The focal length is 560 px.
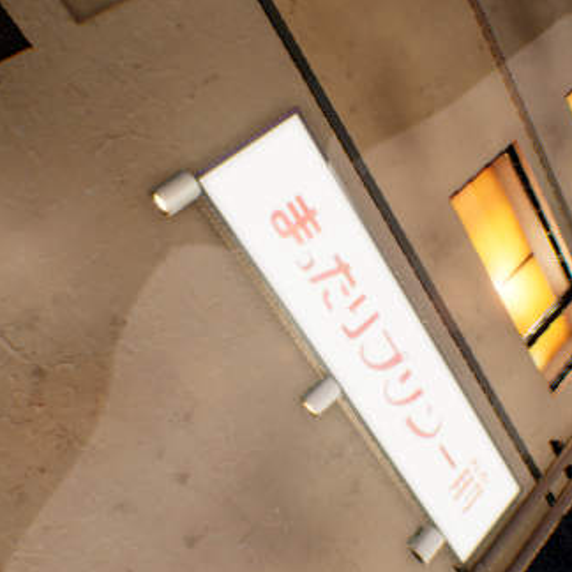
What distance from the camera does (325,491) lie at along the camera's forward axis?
22.1ft

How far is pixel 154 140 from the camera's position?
6.06 m

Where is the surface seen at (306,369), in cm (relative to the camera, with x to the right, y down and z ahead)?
(26, 103, 670)

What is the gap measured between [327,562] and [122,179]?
5.02 meters

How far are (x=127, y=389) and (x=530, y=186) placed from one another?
21.7 feet

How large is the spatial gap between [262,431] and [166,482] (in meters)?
1.17

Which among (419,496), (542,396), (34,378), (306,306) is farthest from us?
(542,396)

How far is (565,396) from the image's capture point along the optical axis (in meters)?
8.73

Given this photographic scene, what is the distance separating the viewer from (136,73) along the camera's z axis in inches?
237

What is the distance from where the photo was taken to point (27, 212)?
5.52 metres

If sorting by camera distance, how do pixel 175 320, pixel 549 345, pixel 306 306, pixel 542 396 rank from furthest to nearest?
pixel 549 345
pixel 542 396
pixel 306 306
pixel 175 320

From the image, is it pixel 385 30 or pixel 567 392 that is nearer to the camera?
pixel 385 30

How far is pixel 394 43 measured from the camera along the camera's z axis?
24.4ft

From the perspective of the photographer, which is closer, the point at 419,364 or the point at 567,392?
the point at 419,364

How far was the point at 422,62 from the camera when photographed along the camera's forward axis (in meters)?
7.63

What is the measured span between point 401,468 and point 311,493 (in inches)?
48.3

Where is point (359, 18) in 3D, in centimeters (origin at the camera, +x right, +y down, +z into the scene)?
(93, -324, 721)

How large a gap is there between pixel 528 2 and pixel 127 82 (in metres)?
6.18

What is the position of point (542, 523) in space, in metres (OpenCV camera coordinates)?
(3.91, 3.62, 7.98)

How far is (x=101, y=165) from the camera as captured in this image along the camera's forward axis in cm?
583

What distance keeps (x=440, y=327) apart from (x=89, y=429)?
15.1 feet

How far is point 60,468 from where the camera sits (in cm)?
552

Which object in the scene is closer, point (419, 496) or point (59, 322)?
point (59, 322)
